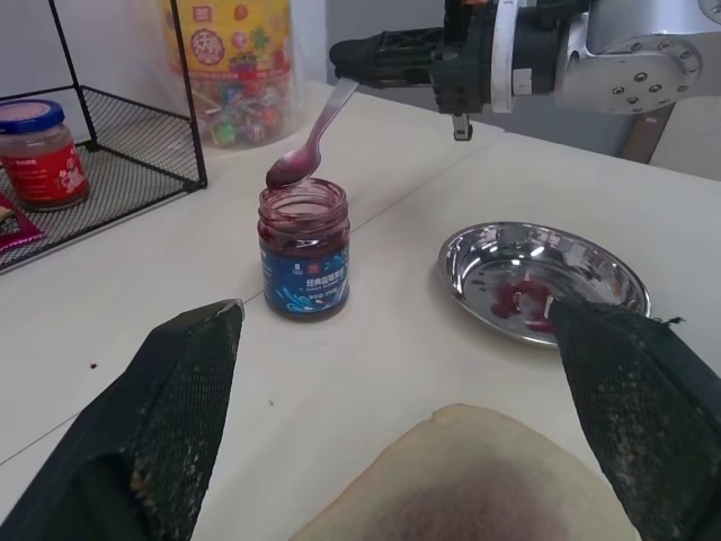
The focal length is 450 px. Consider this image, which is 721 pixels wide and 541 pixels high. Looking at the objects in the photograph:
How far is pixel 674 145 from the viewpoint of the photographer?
0.868m

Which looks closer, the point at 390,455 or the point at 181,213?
the point at 390,455

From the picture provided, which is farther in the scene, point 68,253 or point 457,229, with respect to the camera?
point 457,229

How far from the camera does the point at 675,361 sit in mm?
66

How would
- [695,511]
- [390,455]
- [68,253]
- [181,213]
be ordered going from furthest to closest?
[181,213] > [68,253] > [390,455] > [695,511]

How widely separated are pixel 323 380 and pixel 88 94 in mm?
479

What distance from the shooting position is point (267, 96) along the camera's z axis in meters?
0.527

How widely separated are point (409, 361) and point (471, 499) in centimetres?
9.3

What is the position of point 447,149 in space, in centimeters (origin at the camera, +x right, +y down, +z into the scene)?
(11.0, -15.9, 56.4)

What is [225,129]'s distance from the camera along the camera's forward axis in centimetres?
52.3

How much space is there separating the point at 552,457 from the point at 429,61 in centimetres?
22.1

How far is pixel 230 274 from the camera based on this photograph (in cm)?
33.0

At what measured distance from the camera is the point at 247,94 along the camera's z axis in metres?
0.511

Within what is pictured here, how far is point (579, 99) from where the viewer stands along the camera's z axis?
0.780 feet

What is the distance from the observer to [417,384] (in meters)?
0.255

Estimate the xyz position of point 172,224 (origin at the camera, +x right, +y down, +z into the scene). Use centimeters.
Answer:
(-16.2, -4.2, 38.2)

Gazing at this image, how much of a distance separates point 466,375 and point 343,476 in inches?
3.74
